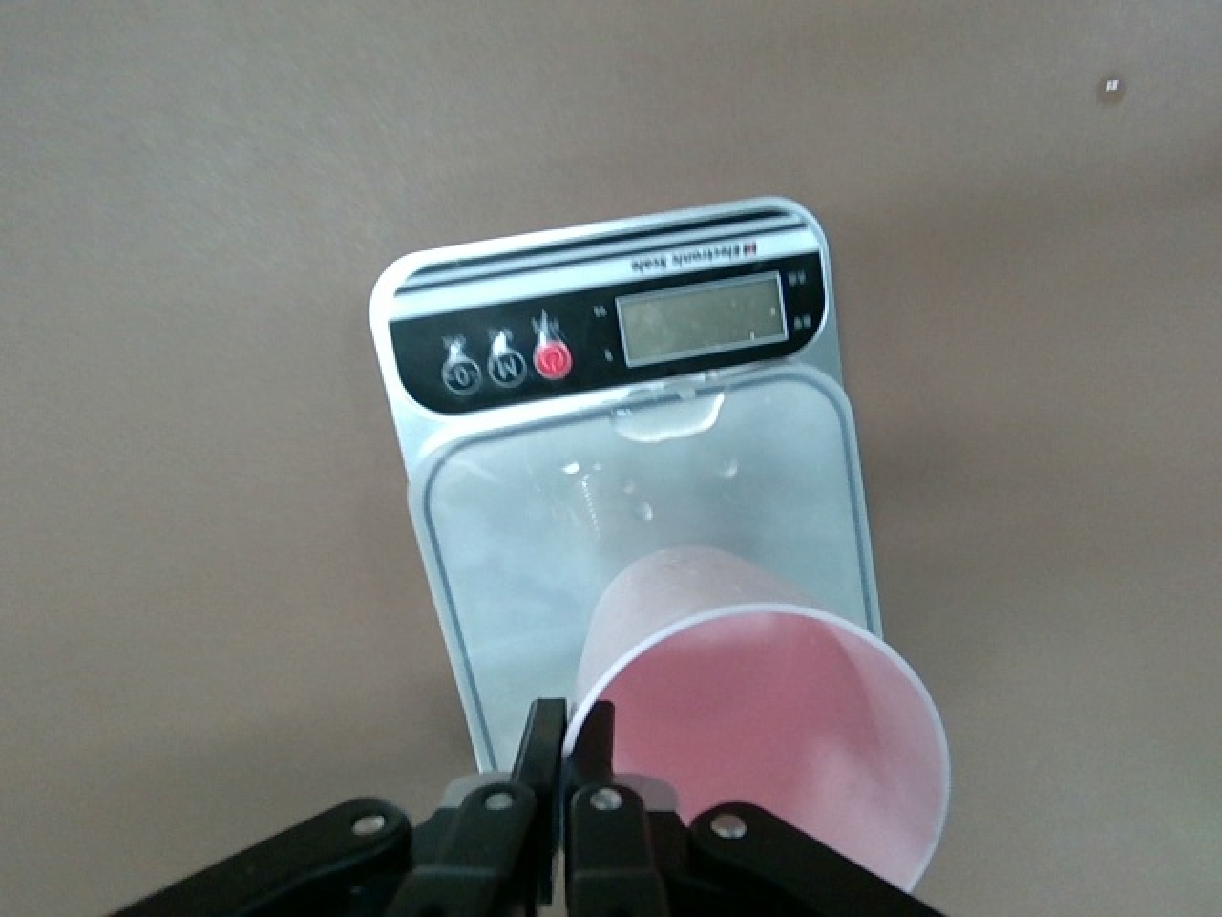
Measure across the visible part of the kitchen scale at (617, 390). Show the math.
True size ≈ 14.3 cm
Opposite edges: (412, 521), (853, 428)
Size in pixels = √((853 - 412)² + (521 - 428)²) = 451 px
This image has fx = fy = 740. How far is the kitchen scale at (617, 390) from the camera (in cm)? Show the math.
Distance from the camera = focal length × true size / size in pixels = 740 × 14.3 / 451 = 23.5 cm
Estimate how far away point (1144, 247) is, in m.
0.272
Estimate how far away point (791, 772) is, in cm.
19.5
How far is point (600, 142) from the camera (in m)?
0.243
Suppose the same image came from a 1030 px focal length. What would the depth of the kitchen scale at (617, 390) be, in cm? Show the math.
Distance from the camera = focal length × true size / size in pixels = 1030 × 14.3 / 451 = 32.7 cm
